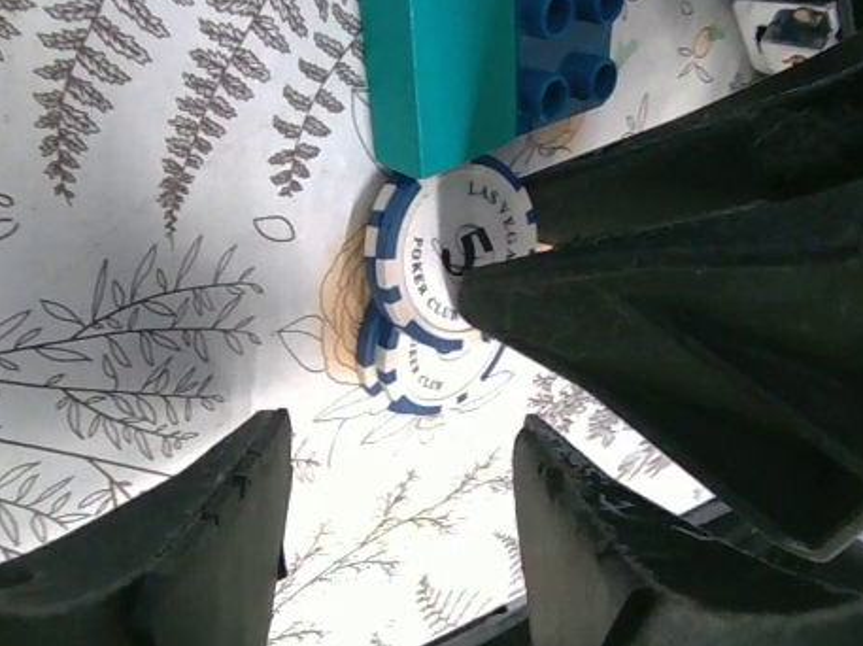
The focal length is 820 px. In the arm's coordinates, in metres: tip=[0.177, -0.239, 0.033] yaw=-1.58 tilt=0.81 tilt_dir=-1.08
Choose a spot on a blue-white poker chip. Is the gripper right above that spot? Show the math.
Blue-white poker chip: pixel (452, 223)
Going straight down, the gripper lands at: (316, 371)
Error right in the picture: about 0.027 m
Error up in the picture: about 0.027 m
Picture right, in the arm's axes = (cos(yaw), sin(yaw)) = (cos(-1.58), sin(-1.58)) = (-0.009, -1.000)
Picture up, in the arm's axes = (-sin(yaw), cos(yaw)) = (1.000, -0.009)
Move = error right * picture right + error up * picture up = 0.027 * (-0.009, -1.000) + 0.027 * (1.000, -0.009) = (0.027, -0.027) m
Goal = tip + move = (0.177, -0.239) + (0.027, -0.027) = (0.204, -0.266) m
Length of the move = sqrt(0.027^2 + (-0.027)^2) = 0.038 m
Lined up (within 0.02 m)? 0.038 >= 0.02, so no
